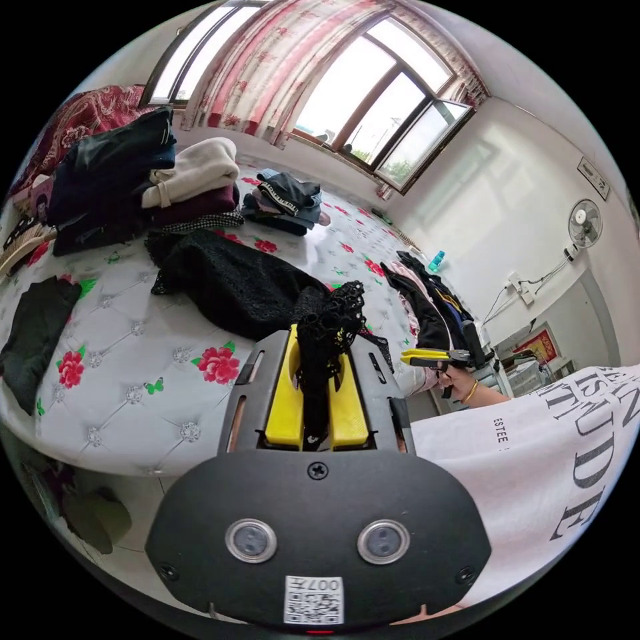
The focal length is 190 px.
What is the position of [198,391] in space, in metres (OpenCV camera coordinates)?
(-0.230, 0.121, 0.289)

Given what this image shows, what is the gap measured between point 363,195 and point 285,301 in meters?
2.108

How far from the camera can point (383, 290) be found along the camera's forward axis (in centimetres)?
86.8

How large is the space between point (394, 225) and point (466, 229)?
0.949 m

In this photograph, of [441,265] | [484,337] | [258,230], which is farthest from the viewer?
[441,265]

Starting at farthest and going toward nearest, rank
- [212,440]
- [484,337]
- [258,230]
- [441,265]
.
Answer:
[441,265] → [484,337] → [258,230] → [212,440]

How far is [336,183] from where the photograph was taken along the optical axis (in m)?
1.648

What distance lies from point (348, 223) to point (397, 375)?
1.139m

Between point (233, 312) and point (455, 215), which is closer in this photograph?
point (233, 312)

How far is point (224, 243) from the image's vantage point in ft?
1.472

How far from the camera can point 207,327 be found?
0.369 m

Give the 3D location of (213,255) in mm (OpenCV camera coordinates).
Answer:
(-252, -163, 374)

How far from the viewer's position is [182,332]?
1.093ft

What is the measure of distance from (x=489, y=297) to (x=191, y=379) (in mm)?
2175

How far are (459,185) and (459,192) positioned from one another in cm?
9.8

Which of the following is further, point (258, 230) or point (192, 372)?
point (258, 230)

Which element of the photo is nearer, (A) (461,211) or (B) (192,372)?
(B) (192,372)

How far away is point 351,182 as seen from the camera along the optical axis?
1687mm

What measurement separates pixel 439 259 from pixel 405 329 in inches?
57.89

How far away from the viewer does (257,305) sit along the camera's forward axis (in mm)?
420

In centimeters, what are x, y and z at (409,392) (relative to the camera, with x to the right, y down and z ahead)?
(29.6, 22.8, 58.3)

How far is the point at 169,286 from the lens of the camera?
33.3cm

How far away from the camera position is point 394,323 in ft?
2.439
